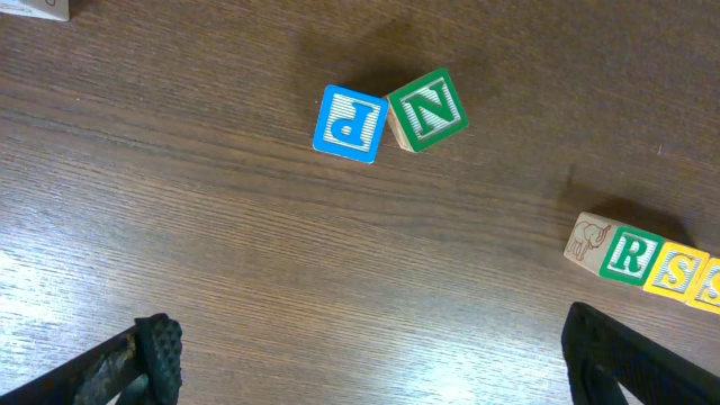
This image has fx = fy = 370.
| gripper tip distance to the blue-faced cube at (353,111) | 104 mm. |
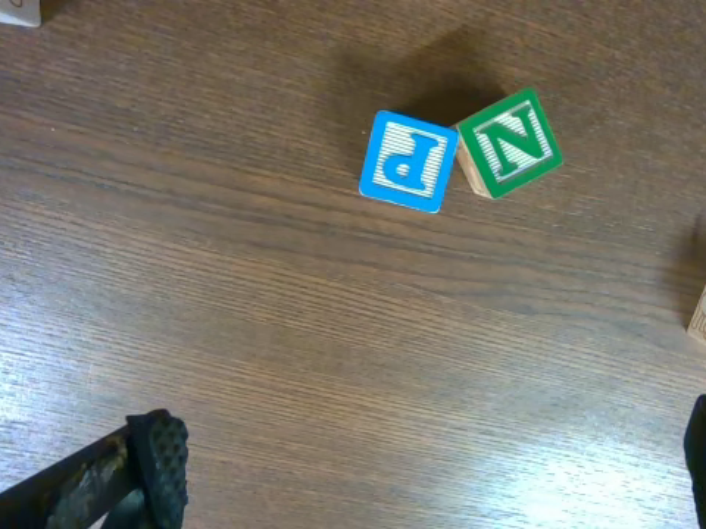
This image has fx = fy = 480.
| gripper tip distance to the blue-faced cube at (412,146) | 105 mm. |
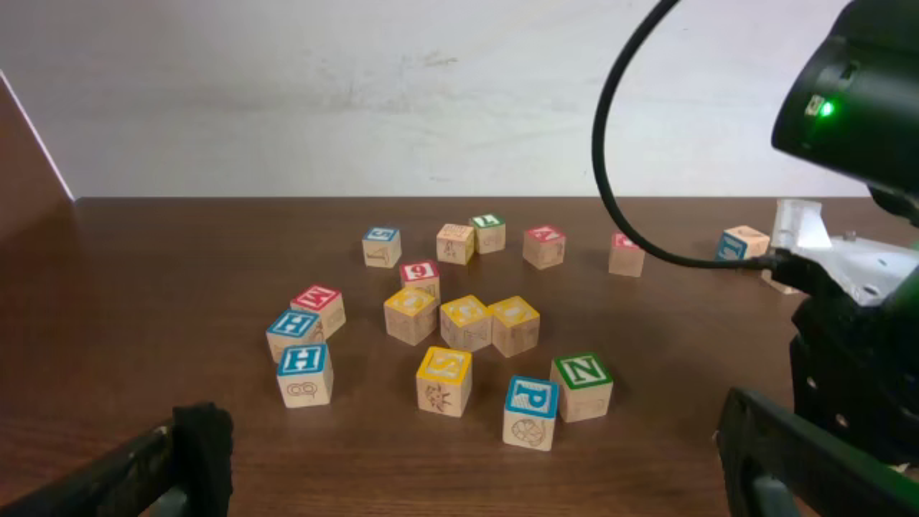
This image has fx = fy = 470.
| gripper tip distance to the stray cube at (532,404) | 195 mm. |
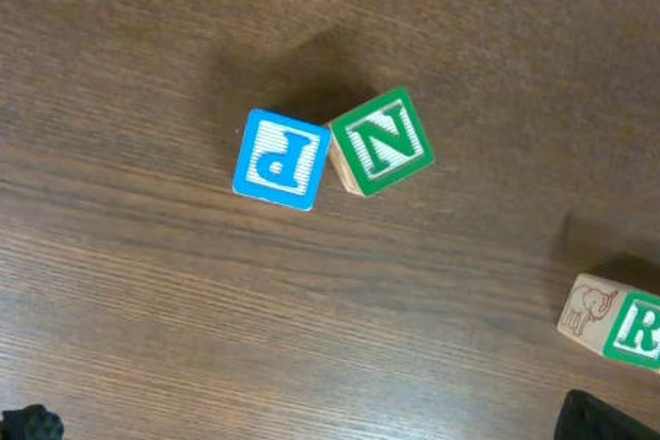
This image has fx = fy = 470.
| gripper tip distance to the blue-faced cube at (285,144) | 105 mm. |
